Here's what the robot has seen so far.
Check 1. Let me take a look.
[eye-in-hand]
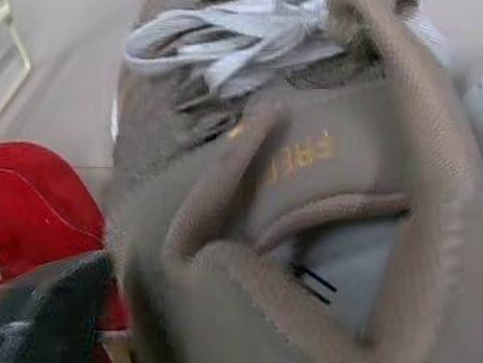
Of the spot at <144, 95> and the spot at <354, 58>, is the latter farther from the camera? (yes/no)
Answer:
no
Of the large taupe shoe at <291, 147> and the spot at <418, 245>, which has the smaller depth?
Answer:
the spot at <418, 245>
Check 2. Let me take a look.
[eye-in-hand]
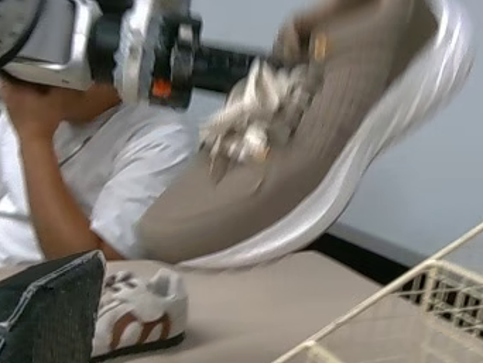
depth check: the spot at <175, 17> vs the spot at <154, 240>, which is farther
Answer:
the spot at <175, 17>
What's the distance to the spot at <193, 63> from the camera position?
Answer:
343 mm
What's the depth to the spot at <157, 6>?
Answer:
347 mm
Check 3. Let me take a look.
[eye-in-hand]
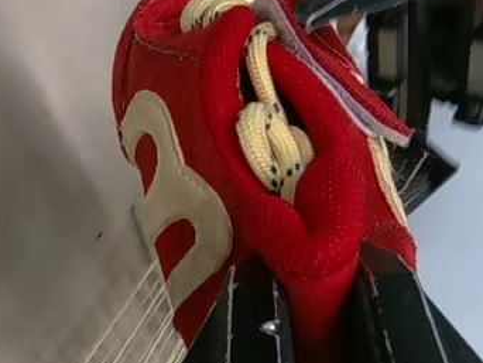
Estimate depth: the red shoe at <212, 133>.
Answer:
100 mm
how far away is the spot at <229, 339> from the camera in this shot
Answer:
65 mm
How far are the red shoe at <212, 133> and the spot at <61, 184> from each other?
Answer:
183 mm
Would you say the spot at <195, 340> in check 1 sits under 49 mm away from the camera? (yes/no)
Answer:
no
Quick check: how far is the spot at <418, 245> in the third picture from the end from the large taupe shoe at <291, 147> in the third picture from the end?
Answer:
32 mm
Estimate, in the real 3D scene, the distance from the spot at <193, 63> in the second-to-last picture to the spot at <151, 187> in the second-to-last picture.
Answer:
575 mm
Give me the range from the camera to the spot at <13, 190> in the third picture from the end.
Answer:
195 mm
